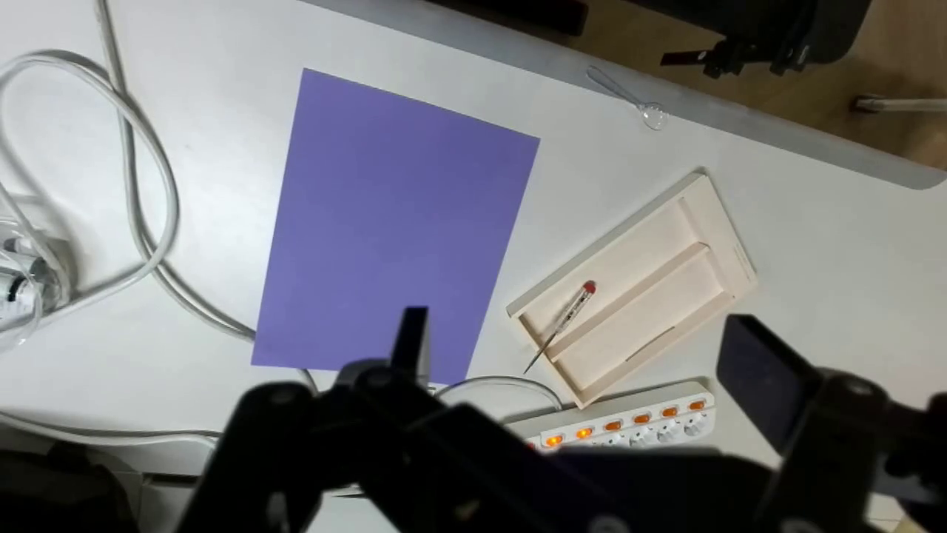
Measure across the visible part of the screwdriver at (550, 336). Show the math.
Actual size ≈ 15.0 cm
Opposite edges: (523, 372), (593, 282)
Size in the image = √((593 - 523)² + (372 - 282)²) = 114 px
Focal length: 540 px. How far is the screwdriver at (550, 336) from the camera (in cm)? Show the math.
Depth = focal length × actual size / size in the image = 540 × 15.0 / 114 = 71.1 cm
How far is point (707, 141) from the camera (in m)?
0.652
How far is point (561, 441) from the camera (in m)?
0.749
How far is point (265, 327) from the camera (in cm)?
62.0
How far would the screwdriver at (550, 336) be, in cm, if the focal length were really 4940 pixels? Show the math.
Depth = focal length × actual size / size in the image = 4940 × 15.0 / 114 = 650.0 cm
